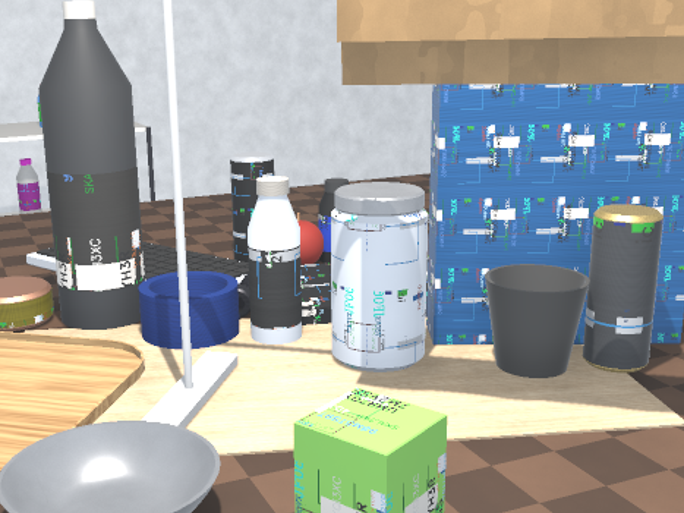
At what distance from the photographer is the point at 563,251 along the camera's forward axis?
0.799 m

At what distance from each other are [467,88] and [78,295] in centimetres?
41.5

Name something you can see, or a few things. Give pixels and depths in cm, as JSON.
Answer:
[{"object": "bowl", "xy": [109, 482], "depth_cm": 56.9}, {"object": "jar", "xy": [378, 276], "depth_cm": 72.9}, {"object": "can", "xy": [621, 286], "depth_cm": 73.6}]

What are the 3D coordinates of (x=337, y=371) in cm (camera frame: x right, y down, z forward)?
(-0.4, 9.9, 75.9)

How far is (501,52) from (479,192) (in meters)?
0.208

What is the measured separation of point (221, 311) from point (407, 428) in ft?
1.208

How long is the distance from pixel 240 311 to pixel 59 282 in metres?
0.184

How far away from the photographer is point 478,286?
2.645 ft

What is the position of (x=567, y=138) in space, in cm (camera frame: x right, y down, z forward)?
(19.1, -10.0, 77.3)

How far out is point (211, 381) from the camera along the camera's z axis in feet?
2.321

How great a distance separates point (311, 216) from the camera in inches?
53.21

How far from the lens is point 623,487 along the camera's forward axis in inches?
22.90

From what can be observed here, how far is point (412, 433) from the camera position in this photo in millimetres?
475

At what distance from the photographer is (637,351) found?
752 mm

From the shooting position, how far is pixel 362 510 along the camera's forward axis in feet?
1.542
